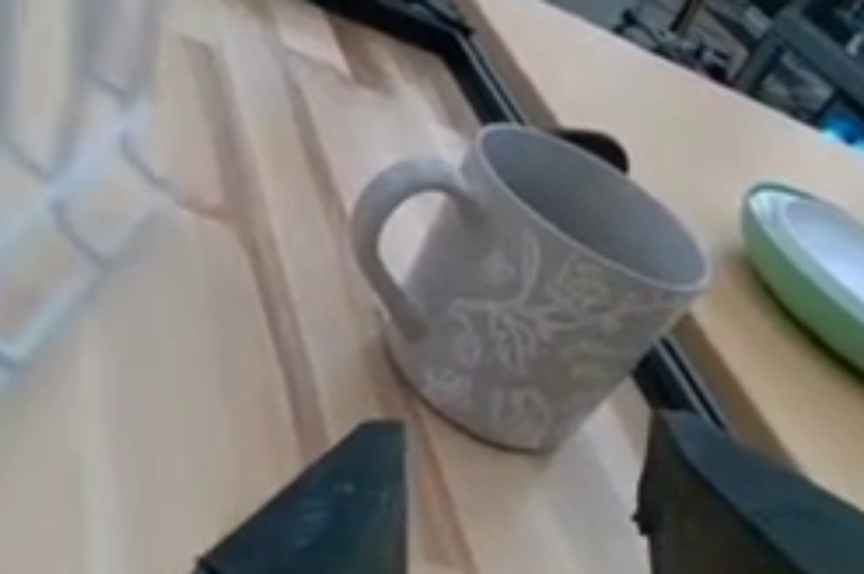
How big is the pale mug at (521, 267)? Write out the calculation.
True size ≈ 12.8 cm
Edge pixels: (397, 367), (632, 178)
Size in pixels = √((632 − 397)² + (367 − 178)²) = 302 px
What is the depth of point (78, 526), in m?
0.306
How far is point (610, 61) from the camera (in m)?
1.117
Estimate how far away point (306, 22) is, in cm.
74.7
